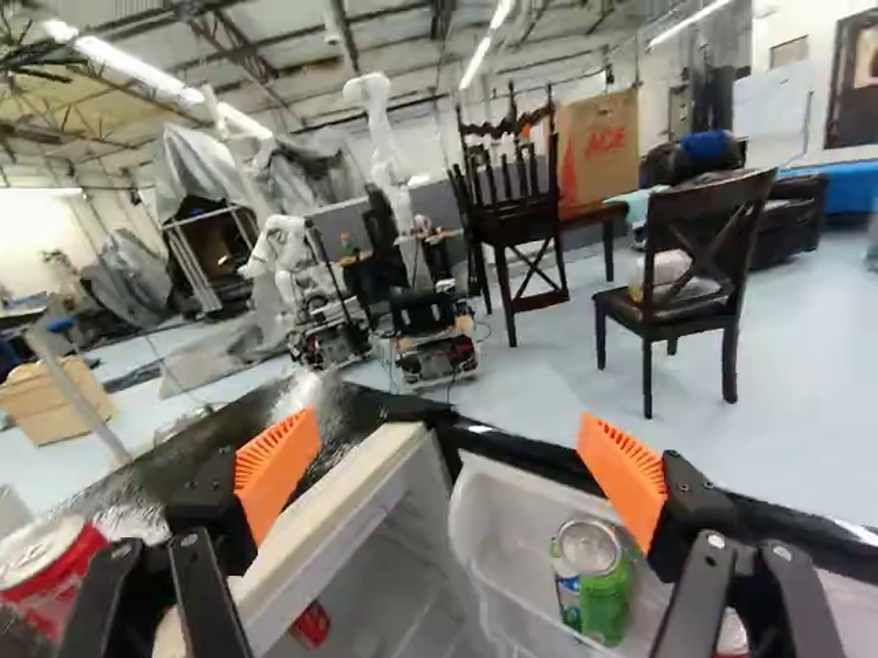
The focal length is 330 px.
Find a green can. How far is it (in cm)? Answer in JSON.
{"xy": [590, 568], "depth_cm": 26.6}
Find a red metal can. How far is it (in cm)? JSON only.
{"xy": [309, 629], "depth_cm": 54.8}
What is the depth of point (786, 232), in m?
2.27
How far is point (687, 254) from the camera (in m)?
1.12
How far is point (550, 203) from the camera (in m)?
1.94
